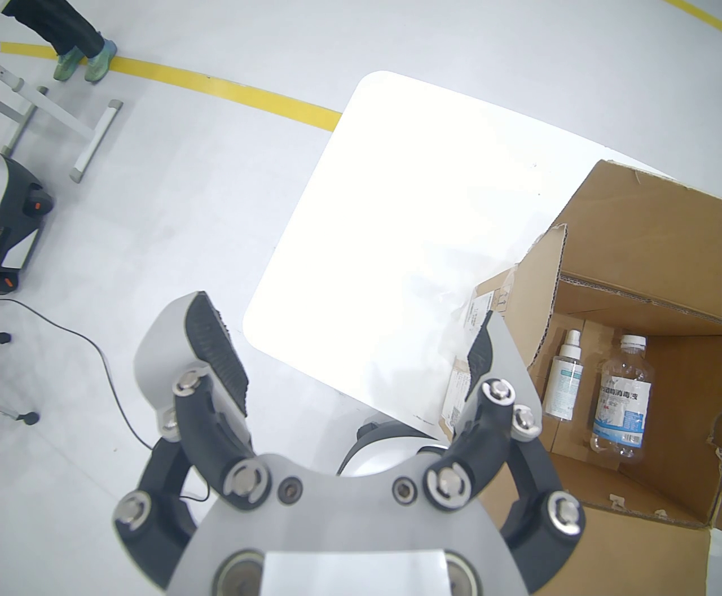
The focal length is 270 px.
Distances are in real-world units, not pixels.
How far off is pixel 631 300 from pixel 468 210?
0.266m

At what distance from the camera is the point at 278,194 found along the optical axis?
1155 millimetres

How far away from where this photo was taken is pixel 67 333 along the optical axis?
46.30 inches

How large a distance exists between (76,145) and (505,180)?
2009mm

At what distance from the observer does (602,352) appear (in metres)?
0.411

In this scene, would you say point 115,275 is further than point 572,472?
Yes

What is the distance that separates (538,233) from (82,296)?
1752 millimetres

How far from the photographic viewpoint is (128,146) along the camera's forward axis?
1.261m

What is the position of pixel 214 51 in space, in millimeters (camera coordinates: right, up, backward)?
(-699, 1264, -1276)

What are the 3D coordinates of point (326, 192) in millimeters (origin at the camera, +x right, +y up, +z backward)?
(-46, 198, -497)

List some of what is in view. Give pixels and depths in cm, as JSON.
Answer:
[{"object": "small white spray bottle", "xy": [565, 376], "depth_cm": 38.8}, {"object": "white cap", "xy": [633, 342], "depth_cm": 37.0}]

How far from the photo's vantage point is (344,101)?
3.860 ft

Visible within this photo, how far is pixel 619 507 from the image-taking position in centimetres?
26.1

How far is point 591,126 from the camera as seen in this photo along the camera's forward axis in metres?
1.051

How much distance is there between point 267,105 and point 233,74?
27.6 cm

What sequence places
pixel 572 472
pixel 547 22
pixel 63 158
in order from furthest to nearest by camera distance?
pixel 63 158
pixel 547 22
pixel 572 472

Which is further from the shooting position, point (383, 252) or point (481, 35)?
point (481, 35)

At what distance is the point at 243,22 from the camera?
1278 millimetres
